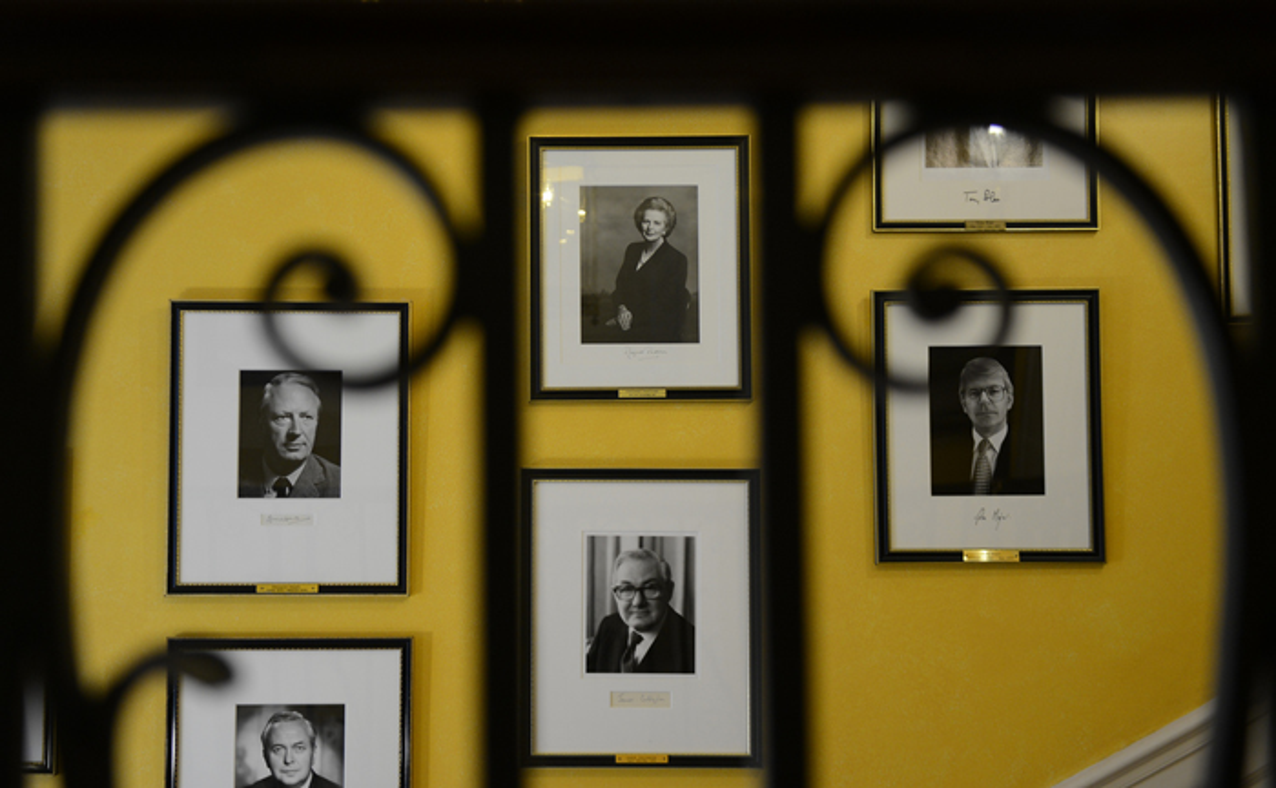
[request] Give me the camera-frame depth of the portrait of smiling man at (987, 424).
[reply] About 1939 mm.
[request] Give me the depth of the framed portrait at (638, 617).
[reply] About 1920 mm.
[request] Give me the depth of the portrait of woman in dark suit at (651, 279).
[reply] About 1960 mm.
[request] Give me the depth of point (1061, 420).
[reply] About 1937 mm.
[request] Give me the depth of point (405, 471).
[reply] About 1915 mm.
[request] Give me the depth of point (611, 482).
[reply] About 1915 mm.
